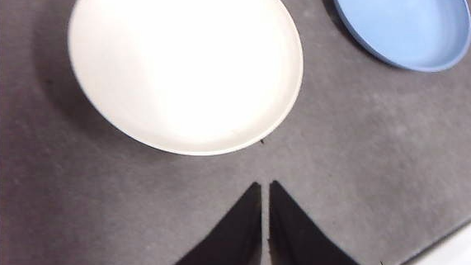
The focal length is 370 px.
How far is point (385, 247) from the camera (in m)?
0.354
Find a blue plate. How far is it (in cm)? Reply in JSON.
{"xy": [400, 1], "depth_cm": 47.8}
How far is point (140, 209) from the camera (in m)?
0.290
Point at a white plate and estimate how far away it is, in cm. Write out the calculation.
Location: (186, 49)
Edges: (71, 18), (300, 84)
Size in the image = sqrt((300 - 71)**2 + (84 - 18)**2) = 238 px
Actual size ~ 20.1 cm
Distance from the camera = focal length * actual size / size in the image = 370 * 20.1 / 238 = 31.2 cm
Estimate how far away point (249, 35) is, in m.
0.375
